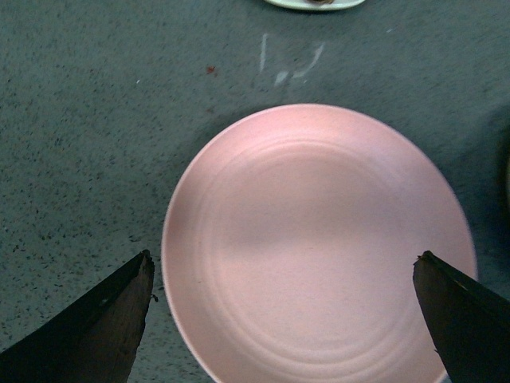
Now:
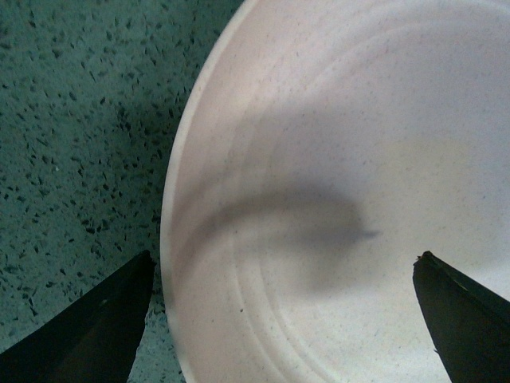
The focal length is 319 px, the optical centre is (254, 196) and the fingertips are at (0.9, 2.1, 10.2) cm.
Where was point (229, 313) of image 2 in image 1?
[192, 282]
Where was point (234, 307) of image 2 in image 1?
[195, 279]
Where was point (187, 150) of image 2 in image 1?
[178, 198]
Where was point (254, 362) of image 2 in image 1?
[204, 311]
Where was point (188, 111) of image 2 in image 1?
[181, 179]
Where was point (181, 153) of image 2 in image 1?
[175, 200]
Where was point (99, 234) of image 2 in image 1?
[135, 243]
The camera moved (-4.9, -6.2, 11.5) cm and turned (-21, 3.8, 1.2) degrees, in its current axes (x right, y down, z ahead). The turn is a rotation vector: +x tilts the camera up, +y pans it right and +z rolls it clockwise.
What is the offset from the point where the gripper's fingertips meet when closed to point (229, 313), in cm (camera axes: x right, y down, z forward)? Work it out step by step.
Same point in image 1: (192, 282)
Lens distortion: small
Without the rotation = (192, 282) rotated by (21, -3.8, -1.2) degrees = (172, 165)
Parallax in y = 165 − 313 = -148 px
Pixels from centre = 165 − 196 = -31 px
Depth = (focal length × move down − pixels from centre × move ahead) / parallax = (319 × (-6.2) − (-31) × 11.5) / (-148) = (-1977.8 − (-356.5)) / (-148) = -1621.3 / (-148) = 11.0 cm
Right of the camera = (x − centre x) × depth / focal length = (229 − 254) × 11.0 / 319 = -0.9 cm
Down from the camera = (y − centre y) × depth / focal length = (313 − 196) × 11.0 / 319 = 4.0 cm
From the fingertips = (right, down, depth) − fingertips = (-0.9, 4.0, 11.0) − (0.9, 2.1, 10.2) = (-1.8, 1.9, 0.8) cm
Between the fingers? no
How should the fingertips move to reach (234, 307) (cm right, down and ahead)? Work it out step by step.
Same point in image 1: (195, 279)
Lens distortion: small
Without the rotation = (195, 279) rotated by (21, -3.8, -1.2) degrees = (175, 162)
Parallax in y = 162 − 307 = -145 px
Pixels from centre = 162 − 196 = -34 px
Depth = (focal length × move down − pixels from centre × move ahead) / parallax = (319 × (-6.2) − (-34) × 11.5) / (-145) = (-1977.8 − (-391)) / (-145) = -1586.8 / (-145) = 10.9 cm
Right of the camera = (x − centre x) × depth / focal length = (234 − 254) × 10.9 / 319 = -0.7 cm
Down from the camera = (y − centre y) × depth / focal length = (307 − 196) × 10.9 / 319 = 3.8 cm
From the fingertips = (right, down, depth) − fingertips = (-0.7, 3.8, 10.9) − (0.9, 2.1, 10.2) = (-1.6, 1.7, 0.7) cm
Between the fingers? no
